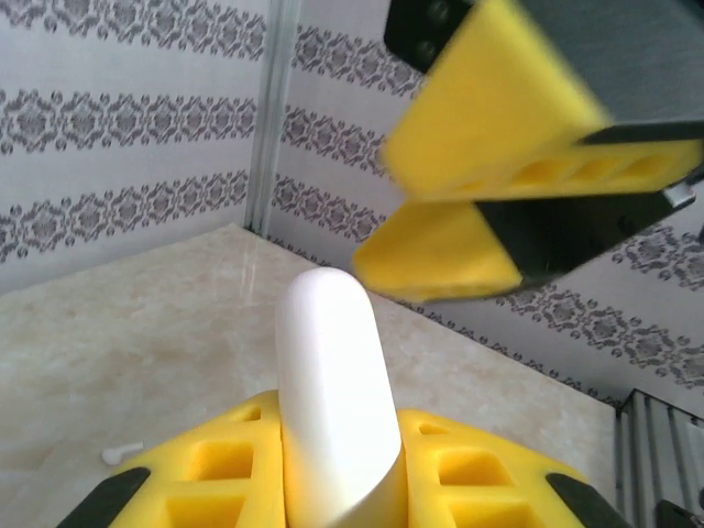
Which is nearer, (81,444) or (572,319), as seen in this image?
(81,444)

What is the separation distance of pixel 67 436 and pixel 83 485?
0.185 feet

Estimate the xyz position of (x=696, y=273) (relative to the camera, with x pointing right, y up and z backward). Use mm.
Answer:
(457, -7, -555)

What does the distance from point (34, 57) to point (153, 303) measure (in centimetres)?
31.2

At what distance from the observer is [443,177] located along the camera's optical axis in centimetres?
8.7

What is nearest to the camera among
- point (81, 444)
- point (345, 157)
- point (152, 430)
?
point (81, 444)

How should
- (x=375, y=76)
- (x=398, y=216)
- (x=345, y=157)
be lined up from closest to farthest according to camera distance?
1. (x=398, y=216)
2. (x=375, y=76)
3. (x=345, y=157)

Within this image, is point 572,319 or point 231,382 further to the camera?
point 572,319

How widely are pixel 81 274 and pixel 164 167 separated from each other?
20.3 cm

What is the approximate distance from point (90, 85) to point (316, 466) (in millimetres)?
621

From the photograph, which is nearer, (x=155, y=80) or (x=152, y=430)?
(x=152, y=430)

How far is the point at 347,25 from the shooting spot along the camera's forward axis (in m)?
0.699

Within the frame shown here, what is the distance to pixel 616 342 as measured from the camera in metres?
0.630

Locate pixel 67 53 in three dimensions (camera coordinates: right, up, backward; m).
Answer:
(-0.325, 0.251, -0.502)

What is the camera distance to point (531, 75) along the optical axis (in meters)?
0.077

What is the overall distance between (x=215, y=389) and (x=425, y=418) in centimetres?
42.9

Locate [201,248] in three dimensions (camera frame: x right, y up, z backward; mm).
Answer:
(-246, 34, -745)

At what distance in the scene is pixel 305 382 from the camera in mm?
77

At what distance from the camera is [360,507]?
6.5 centimetres

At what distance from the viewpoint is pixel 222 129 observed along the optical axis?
0.749 meters

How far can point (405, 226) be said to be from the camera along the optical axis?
166mm

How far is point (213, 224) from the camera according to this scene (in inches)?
32.55

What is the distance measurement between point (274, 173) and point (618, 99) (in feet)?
2.697
